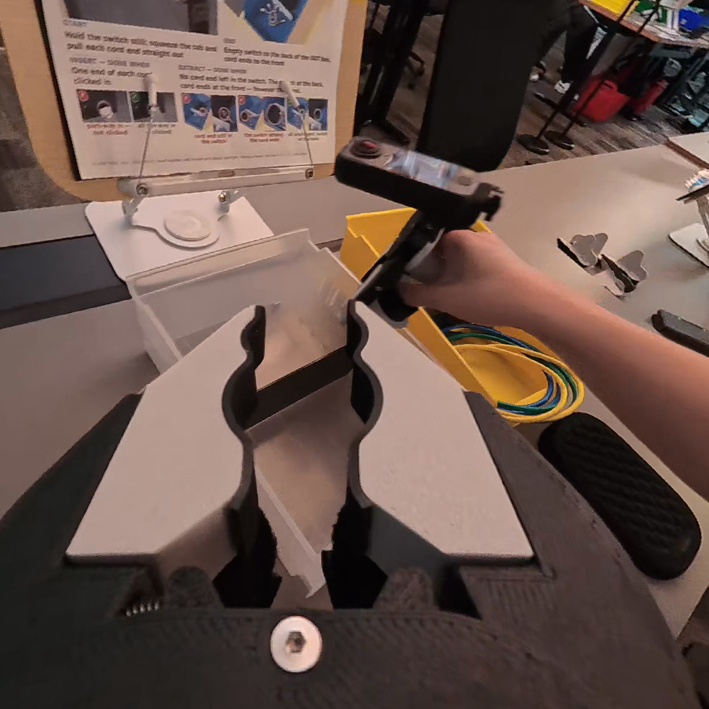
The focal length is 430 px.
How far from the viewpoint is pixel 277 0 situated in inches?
15.13

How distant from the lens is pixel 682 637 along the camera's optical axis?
131.6 centimetres

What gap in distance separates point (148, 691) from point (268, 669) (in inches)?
0.51

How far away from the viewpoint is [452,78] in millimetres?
1006

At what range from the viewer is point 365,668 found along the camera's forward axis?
0.162 ft

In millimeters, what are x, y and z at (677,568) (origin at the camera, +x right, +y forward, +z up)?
(325, 488, -219)

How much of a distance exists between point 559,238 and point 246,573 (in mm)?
932

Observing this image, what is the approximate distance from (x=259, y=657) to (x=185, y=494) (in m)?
0.030

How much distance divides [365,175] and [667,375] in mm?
254

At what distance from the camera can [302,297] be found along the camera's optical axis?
20.45 inches

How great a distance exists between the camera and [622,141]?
403.3 cm

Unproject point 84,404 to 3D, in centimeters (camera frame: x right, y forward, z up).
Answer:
(-25.6, 37.6, -4.6)

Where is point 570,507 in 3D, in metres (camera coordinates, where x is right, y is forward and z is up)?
(0.034, 0.075, -0.025)

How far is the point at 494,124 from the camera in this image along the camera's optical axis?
1239 mm

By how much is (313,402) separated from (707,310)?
95.5 cm

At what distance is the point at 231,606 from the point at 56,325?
12.66 inches

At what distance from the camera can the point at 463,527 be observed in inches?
2.75

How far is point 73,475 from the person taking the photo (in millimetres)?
71
